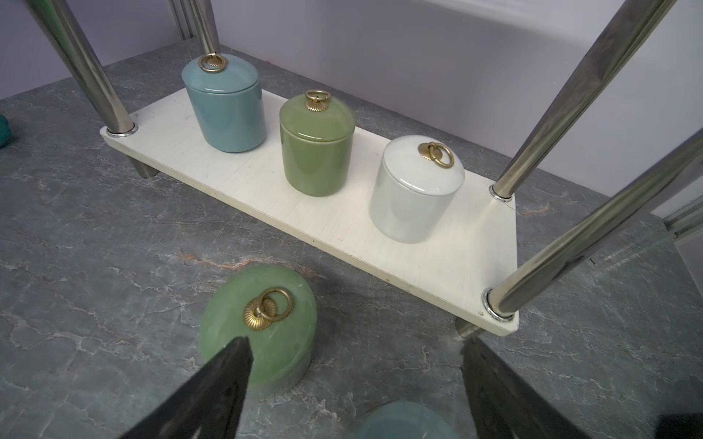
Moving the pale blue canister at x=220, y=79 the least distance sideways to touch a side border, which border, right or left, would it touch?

left

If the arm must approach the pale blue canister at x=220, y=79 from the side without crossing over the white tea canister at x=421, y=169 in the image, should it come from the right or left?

left

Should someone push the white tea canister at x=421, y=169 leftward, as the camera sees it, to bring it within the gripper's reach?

yes

